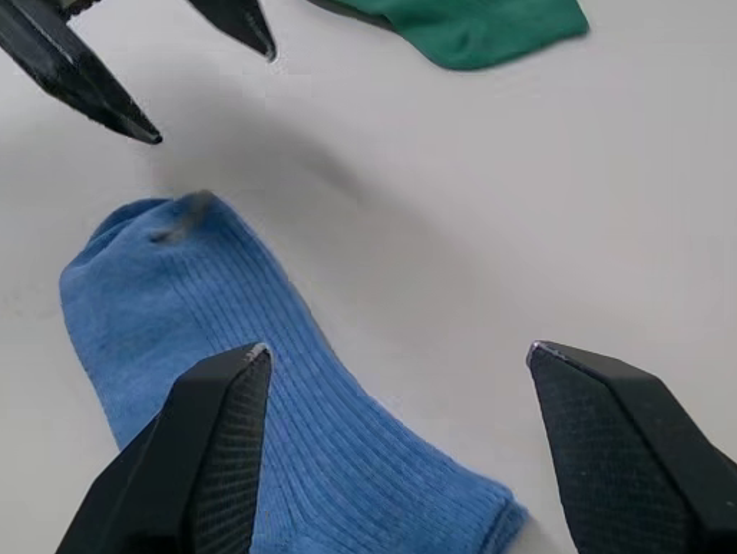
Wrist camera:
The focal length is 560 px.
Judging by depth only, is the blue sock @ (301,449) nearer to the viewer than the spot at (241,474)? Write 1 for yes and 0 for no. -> 0
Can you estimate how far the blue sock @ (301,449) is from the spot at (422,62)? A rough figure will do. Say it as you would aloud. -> twenty-four centimetres
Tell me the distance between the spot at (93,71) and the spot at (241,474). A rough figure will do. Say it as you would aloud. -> fifteen centimetres
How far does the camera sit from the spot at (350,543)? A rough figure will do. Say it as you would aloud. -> fourteen centimetres
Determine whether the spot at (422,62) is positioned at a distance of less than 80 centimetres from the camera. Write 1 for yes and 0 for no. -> 1
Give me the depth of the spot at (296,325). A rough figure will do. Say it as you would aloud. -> nineteen centimetres
